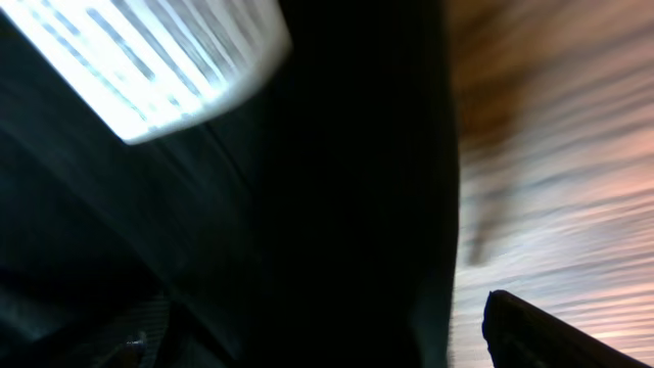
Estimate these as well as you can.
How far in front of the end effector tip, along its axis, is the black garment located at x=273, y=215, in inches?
0.6
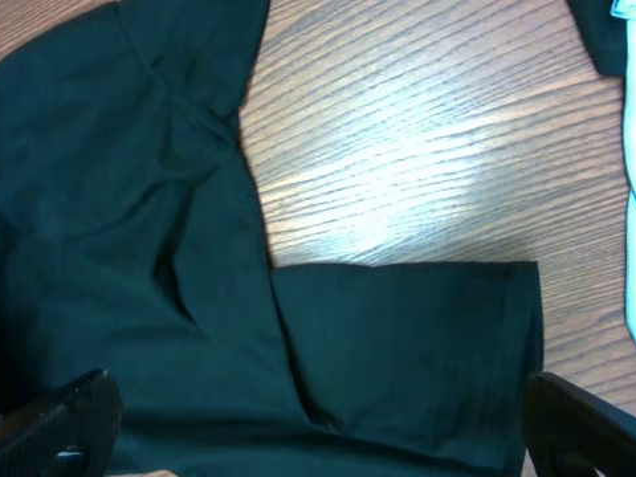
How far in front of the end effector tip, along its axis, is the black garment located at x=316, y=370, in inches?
7.9
